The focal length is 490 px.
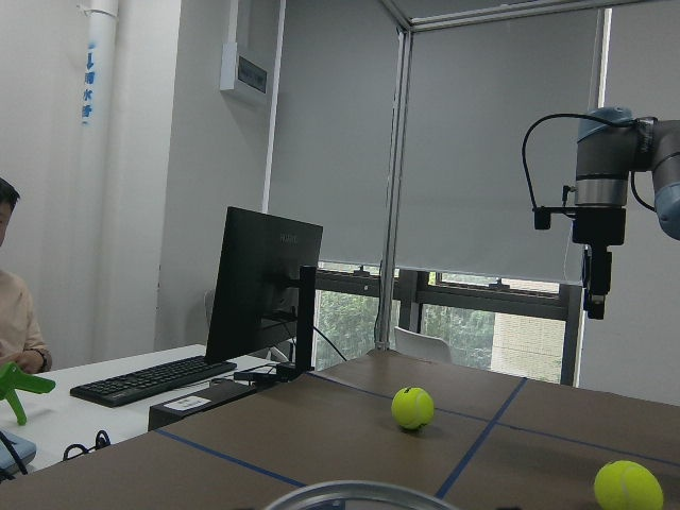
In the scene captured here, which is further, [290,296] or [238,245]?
[290,296]

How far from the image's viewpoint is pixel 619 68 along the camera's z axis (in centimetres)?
215.6

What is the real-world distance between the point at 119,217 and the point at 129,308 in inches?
17.38

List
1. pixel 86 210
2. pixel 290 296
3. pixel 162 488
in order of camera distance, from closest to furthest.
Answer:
1. pixel 162 488
2. pixel 290 296
3. pixel 86 210

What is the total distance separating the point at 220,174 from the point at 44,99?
0.926 meters

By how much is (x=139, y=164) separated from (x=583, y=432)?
2144 millimetres

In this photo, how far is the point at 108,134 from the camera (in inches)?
93.57

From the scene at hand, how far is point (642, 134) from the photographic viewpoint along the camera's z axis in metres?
0.726

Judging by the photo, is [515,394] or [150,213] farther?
[150,213]

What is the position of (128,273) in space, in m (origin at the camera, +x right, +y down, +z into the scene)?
(-1.009, 0.078, 2.347)

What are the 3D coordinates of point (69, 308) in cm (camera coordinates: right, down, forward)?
(-129.7, 24.7, 236.3)

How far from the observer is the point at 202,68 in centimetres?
241.4

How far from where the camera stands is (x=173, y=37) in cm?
226.0

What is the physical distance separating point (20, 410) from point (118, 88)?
1883 millimetres

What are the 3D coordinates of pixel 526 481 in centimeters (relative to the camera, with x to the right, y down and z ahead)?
(24.4, 29.4, 64.4)

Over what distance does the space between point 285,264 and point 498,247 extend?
1552 mm

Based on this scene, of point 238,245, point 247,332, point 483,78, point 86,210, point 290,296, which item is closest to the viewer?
point 238,245

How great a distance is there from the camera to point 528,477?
25.95 inches

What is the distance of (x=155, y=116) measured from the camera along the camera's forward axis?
2295mm

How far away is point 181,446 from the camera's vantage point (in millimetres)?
663

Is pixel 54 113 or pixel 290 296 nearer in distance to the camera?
pixel 290 296

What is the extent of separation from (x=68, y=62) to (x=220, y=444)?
97.18 inches

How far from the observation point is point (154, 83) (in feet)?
7.547
